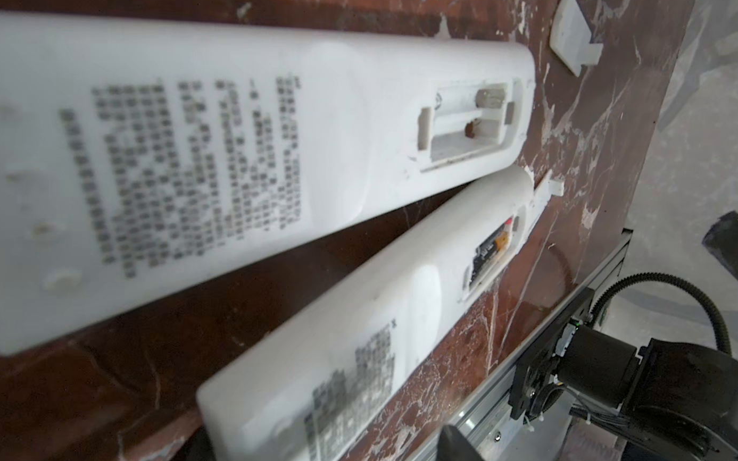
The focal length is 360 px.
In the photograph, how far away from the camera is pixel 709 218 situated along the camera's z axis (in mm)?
574

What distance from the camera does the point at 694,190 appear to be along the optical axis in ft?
1.90

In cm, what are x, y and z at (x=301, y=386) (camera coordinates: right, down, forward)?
(-1.6, 3.4, 8.0)

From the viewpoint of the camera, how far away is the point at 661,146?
590mm

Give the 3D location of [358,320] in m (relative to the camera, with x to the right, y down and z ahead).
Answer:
(-0.003, 0.023, 0.096)

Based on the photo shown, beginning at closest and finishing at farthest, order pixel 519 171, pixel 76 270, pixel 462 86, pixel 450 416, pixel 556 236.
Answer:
pixel 76 270
pixel 462 86
pixel 519 171
pixel 450 416
pixel 556 236

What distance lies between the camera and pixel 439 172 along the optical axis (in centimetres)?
12.6

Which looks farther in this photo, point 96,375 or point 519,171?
point 519,171

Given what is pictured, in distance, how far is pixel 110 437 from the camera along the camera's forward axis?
83 millimetres

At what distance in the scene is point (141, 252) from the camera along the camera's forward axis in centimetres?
6.2

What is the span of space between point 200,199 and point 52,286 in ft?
0.09

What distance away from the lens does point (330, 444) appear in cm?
9.4

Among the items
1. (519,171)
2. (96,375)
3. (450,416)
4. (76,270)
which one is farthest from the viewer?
(450,416)

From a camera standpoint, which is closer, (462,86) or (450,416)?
(462,86)

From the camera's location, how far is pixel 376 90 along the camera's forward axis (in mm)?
95

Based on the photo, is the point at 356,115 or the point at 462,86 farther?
the point at 462,86

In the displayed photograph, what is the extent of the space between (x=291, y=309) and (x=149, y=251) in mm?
62

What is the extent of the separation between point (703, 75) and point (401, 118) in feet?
2.10

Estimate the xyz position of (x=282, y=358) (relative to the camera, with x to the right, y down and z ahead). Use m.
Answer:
(-0.020, 0.028, 0.080)

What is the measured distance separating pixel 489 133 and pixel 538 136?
102 millimetres

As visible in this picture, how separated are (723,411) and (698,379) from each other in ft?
0.08

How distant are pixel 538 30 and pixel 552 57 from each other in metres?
0.03

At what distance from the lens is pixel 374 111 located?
3.80 inches
